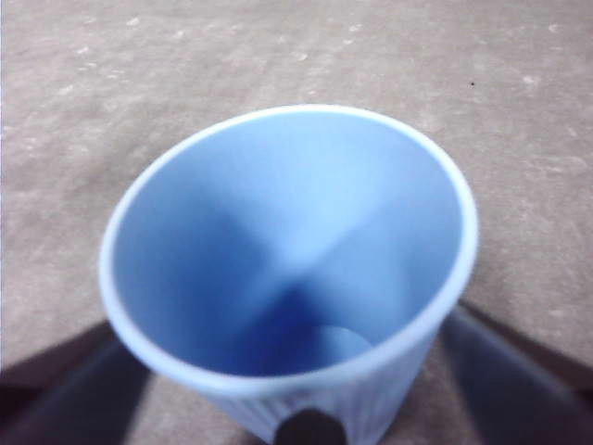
* **Euclidean distance to the cup at [287, 250] from fingertips (mm):** 21
